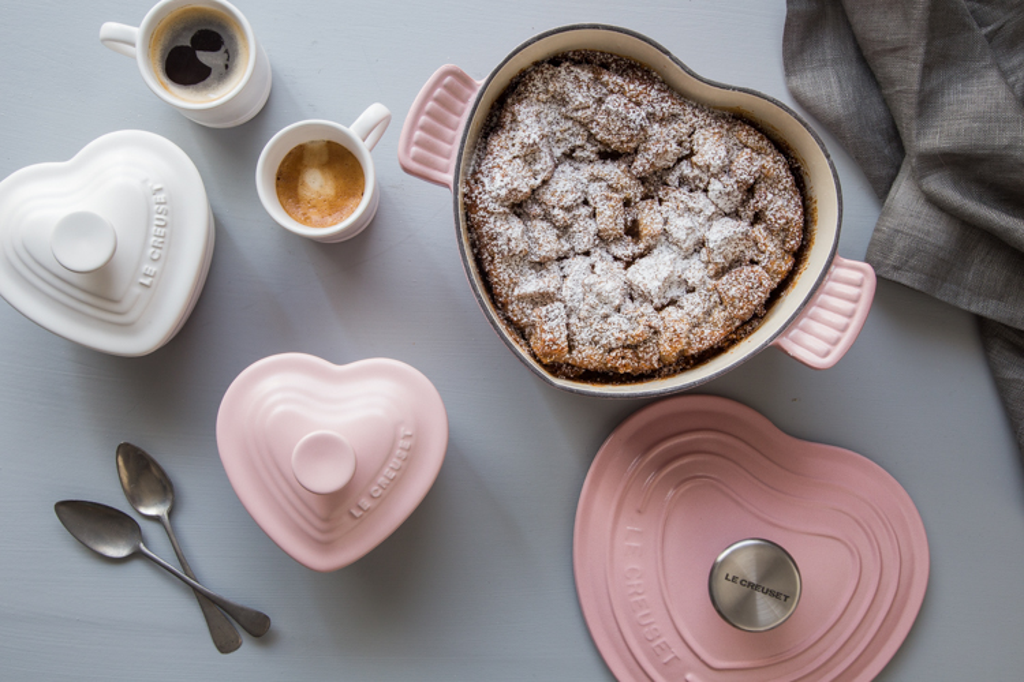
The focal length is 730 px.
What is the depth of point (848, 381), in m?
0.386
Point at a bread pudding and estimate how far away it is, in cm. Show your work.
Position in the image: (627, 220)
Edges: (488, 122), (763, 313)
Span in pixels = √((763 - 488)² + (313 - 122)²) = 335 px
Real span ≈ 14.7 cm
Depth = focal length × real span / span in pixels = 730 × 14.7 / 335 = 32.0 cm
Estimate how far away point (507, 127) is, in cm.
32.0
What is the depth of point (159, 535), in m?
0.378
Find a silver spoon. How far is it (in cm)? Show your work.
Position in the image: (127, 543)
Edges: (59, 502), (269, 628)
Span in pixels = √((269 - 59)² + (628 - 502)²) = 245 px
Real span ≈ 12.5 cm
Depth = focal length × real span / span in pixels = 730 × 12.5 / 245 = 37.2 cm
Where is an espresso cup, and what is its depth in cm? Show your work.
Position in the image: (318, 137)
Edges: (271, 216), (389, 112)
Span in pixels = √((389 - 271)² + (216 - 112)²) = 157 px
Real span ≈ 7.1 cm
Depth = focal length × real span / span in pixels = 730 × 7.1 / 157 = 33.0 cm
